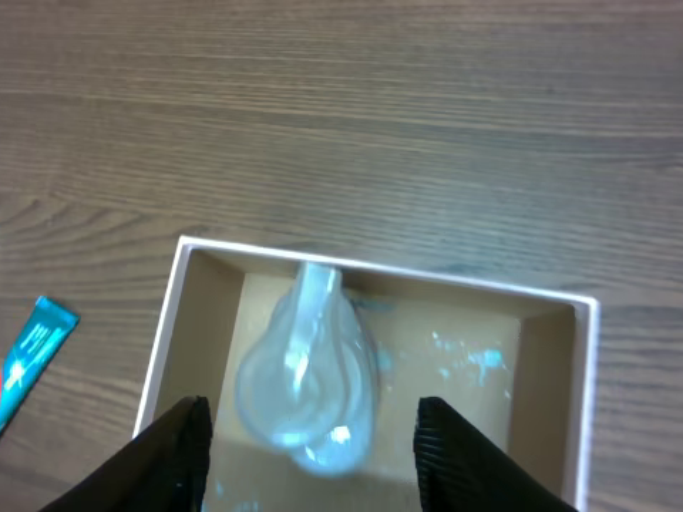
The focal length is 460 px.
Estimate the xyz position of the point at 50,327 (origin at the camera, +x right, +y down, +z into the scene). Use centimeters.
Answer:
(-20.8, 5.2, 31.3)

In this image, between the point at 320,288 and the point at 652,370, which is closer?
the point at 320,288

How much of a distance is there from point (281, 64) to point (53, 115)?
0.193 meters

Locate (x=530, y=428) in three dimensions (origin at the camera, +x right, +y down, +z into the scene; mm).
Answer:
(97, 90, 248)

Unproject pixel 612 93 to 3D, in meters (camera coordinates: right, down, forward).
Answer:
(0.178, -0.107, 0.316)

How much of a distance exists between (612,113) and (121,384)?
0.377 meters

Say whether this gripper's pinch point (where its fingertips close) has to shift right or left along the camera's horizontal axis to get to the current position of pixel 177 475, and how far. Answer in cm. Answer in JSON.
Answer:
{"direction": "left", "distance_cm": 2.0}

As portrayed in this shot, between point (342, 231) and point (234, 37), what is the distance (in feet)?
0.592

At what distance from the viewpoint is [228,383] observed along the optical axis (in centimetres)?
30.2

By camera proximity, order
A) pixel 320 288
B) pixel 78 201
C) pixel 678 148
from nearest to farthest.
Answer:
1. pixel 320 288
2. pixel 678 148
3. pixel 78 201

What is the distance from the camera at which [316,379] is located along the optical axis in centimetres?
13.6

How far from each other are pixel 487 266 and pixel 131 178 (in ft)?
0.865

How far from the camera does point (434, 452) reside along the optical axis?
0.083m

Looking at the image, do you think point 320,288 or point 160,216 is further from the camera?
point 160,216

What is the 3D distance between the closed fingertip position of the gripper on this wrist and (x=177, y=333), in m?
0.142

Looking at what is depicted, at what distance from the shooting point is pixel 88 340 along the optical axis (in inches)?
12.52

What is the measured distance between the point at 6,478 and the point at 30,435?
3.3cm

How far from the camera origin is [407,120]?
32.7cm

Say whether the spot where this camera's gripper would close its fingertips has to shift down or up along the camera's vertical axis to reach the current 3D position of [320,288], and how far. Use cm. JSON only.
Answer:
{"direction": "up", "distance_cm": 2.5}

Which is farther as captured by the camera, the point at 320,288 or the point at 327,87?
the point at 327,87

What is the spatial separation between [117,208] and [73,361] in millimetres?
116

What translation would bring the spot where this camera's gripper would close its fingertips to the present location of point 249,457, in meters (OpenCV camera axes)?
(-0.051, 0.095, 0.197)

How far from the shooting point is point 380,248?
1.020 feet

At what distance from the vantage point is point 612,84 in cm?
31.7

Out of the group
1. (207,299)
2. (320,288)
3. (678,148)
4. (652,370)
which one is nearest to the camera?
(320,288)

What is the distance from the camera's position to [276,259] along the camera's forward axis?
0.232 m

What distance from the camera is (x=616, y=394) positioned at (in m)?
0.281
